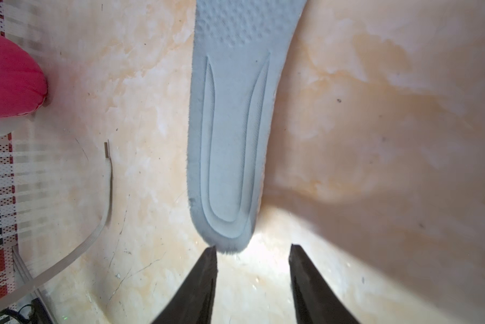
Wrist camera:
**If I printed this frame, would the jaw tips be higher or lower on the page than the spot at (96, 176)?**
lower

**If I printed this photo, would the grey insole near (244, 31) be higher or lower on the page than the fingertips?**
higher

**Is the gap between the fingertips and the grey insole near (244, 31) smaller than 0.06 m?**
no

